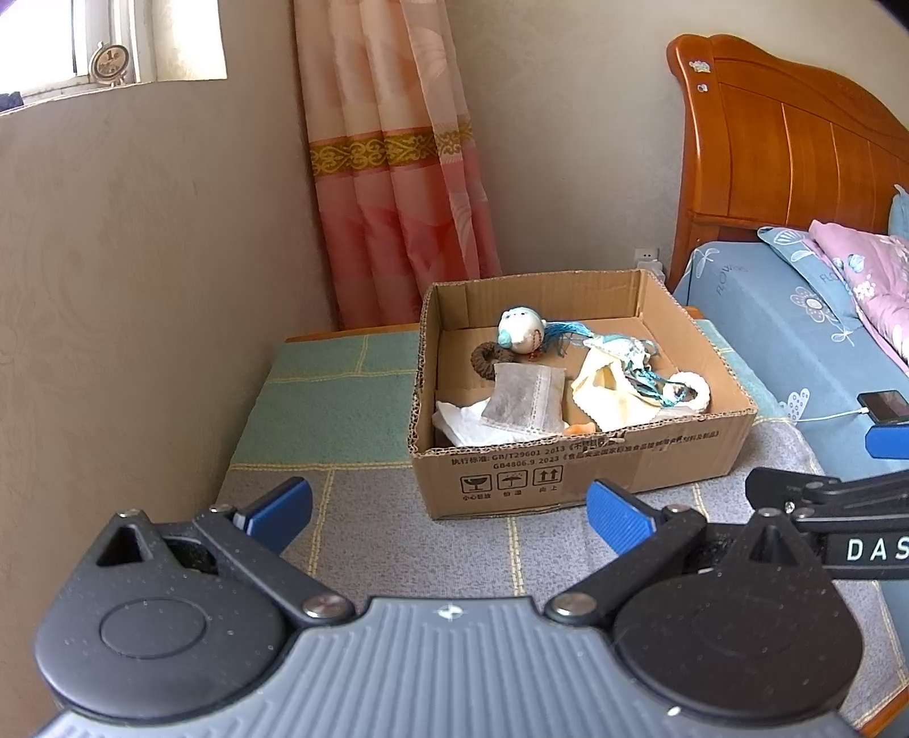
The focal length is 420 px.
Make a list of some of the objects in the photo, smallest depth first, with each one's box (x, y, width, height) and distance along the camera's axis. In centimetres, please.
1. white rope ring: [662, 372, 48, 42], 31.1 cm
2. cream cloth: [572, 347, 90, 85], 32.5 cm
3. grey mesh pouch: [482, 363, 83, 71], 34.8 cm
4. blue and white plush toy: [498, 307, 97, 47], 40.2 cm
5. brown rope ring: [471, 342, 46, 39], 42.4 cm
6. cardboard box: [408, 270, 349, 249], 47.5 cm
7. pink curtain: [295, 0, 205, 328], 71.8 cm

